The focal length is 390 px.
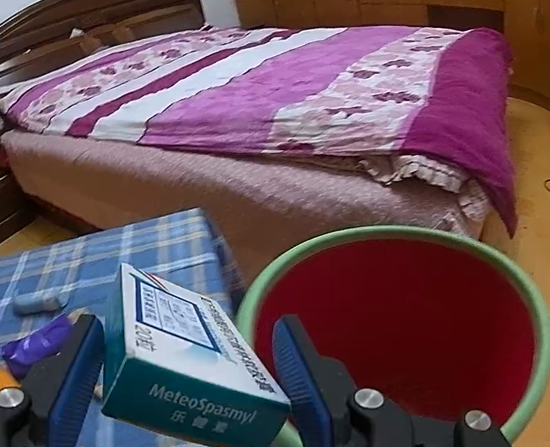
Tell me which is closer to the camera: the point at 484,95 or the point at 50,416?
the point at 50,416

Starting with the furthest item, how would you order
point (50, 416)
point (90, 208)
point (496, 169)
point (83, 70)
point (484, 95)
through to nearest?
point (83, 70), point (90, 208), point (484, 95), point (496, 169), point (50, 416)

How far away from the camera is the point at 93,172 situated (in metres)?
1.079

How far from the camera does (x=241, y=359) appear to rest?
0.107 meters

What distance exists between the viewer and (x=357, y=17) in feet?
8.735

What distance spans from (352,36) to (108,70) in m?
1.267

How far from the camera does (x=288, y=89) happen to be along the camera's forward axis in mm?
1077

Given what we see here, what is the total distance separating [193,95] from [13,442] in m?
1.193

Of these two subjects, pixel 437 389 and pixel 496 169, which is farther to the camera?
pixel 496 169

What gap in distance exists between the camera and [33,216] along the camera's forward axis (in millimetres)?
1670

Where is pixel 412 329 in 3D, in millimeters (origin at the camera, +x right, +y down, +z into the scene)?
(152, 112, 396)

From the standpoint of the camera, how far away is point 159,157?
947mm

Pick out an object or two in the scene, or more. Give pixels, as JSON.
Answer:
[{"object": "bin", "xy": [540, 311]}]

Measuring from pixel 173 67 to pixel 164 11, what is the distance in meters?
1.039

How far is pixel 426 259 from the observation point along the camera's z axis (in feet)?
1.169

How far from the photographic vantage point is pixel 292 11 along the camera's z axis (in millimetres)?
2919

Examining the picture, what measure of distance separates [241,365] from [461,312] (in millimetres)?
315

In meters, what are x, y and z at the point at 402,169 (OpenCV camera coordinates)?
(0.214, -0.086, 0.623)
